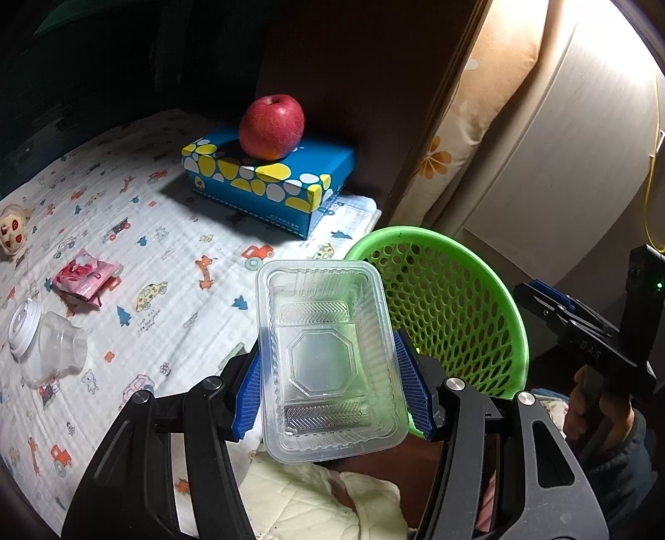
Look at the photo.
> Guess how far the spot at pixel x=191, y=180 is from the lens. Use cm. No need to be exact. Digits only.
34
> Roughly how far is the spot at pixel x=297, y=268 from the spot at pixel x=371, y=483 in the actual scene (cm)? No need to be exact. Digits only.
45
> Estimate the distance from the camera to the spot at pixel x=264, y=343. Use cm. No need to be exact. Digits only.
11
> In this picture, how far from the camera is the spot at pixel x=371, y=483 (cm)? No need to be exact. Digits only.
33
> Is it more than 50 cm from the camera to the spot at pixel x=213, y=306?
No.
> Which has the larger depth value, the spot at pixel x=491, y=200 or the spot at pixel x=136, y=251?
spot at pixel x=491, y=200
> What depth would a depth sensor at the camera report for the spot at pixel x=297, y=268 (cm)? No need to be exact. Digits only.
13
